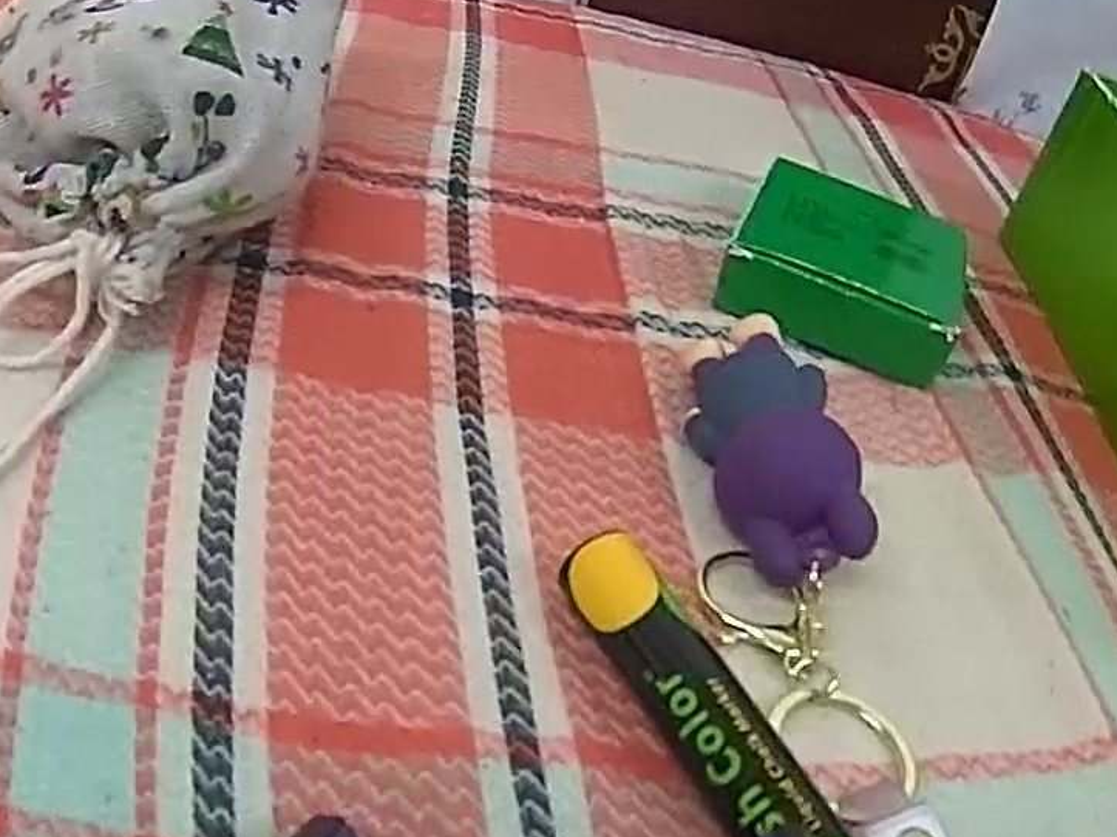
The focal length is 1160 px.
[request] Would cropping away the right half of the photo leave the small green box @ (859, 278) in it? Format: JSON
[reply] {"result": "no"}
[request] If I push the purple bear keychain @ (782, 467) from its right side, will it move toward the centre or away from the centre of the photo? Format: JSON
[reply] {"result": "toward the centre"}
